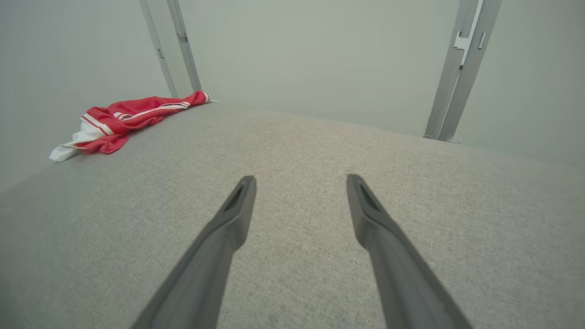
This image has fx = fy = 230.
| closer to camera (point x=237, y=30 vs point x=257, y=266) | point x=257, y=266 |
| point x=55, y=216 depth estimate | 11 inches |
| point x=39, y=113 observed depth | 25 inches |
